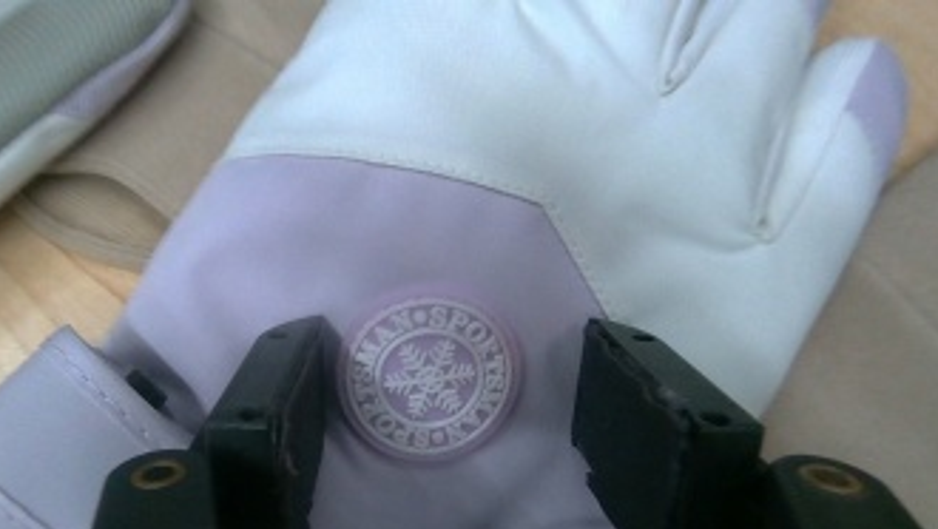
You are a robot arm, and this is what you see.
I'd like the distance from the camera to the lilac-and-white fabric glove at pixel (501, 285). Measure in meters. 0.094 meters
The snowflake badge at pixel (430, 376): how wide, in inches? 1.0 inches
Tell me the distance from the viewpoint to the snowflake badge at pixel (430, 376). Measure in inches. 3.6 inches
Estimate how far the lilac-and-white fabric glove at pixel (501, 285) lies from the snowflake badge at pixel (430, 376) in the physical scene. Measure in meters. 0.018 meters
